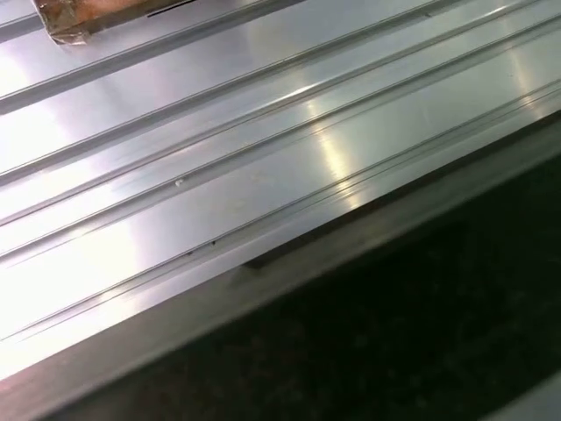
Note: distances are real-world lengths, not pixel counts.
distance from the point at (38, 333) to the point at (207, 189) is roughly 11.6 centimetres
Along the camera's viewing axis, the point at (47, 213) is 18.5 centimetres out.
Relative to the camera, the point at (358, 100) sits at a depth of 20.8 centimetres.
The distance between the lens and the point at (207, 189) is 19.6 centimetres.
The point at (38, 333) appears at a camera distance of 18.0 centimetres.
